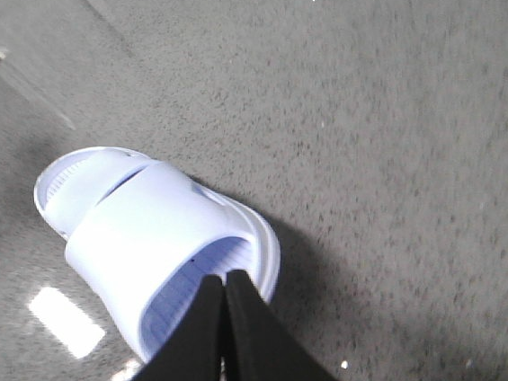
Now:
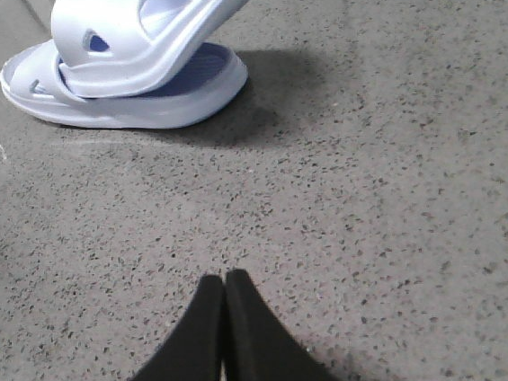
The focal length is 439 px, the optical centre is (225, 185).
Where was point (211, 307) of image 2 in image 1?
on the gripper
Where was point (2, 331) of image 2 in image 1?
out of view
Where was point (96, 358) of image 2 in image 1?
out of view
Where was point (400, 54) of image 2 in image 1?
[424, 309]
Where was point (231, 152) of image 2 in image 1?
out of view
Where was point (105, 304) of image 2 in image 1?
out of view
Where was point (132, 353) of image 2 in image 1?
out of view
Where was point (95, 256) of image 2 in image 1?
out of view
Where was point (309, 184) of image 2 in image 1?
out of view
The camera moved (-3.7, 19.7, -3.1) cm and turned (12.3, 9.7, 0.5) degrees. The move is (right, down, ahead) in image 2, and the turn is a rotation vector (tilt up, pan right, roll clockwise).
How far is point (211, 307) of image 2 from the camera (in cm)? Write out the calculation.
In image 1: it moves with the camera, so can't triangulate
Depth ≈ 9.3 cm
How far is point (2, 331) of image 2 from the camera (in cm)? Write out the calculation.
In image 1: out of view, so can't triangulate
Depth ≈ 23.0 cm
